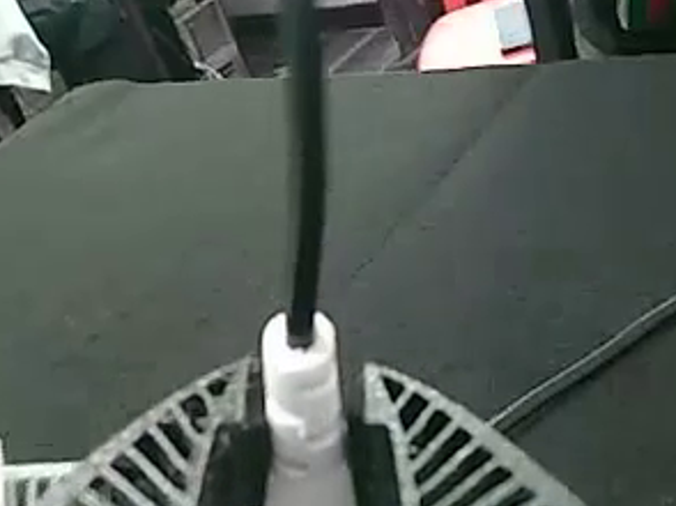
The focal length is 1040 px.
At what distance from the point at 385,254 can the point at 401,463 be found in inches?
11.40

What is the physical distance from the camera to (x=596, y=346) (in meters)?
0.315

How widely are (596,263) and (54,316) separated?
0.772 feet

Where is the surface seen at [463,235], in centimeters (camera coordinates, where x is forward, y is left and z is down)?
(38.6, -4.7, -0.6)

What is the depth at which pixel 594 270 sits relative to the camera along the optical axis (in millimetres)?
343

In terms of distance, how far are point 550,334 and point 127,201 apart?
25.9 centimetres

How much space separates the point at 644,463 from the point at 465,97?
0.755 feet

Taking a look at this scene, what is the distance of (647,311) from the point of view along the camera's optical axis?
31.9 cm

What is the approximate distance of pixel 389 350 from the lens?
0.349 m

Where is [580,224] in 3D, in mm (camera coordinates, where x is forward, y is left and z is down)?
(365, -85, -10)

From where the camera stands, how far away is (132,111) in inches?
23.76

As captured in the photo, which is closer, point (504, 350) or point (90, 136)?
point (504, 350)

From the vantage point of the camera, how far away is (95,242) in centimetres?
49.3

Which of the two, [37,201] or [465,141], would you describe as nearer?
[465,141]

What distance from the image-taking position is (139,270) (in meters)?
0.458

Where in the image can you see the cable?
(300, 17)

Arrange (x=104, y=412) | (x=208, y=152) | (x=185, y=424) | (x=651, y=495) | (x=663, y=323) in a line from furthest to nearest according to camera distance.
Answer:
1. (x=208, y=152)
2. (x=104, y=412)
3. (x=663, y=323)
4. (x=651, y=495)
5. (x=185, y=424)

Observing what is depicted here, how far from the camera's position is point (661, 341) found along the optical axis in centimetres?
30.8
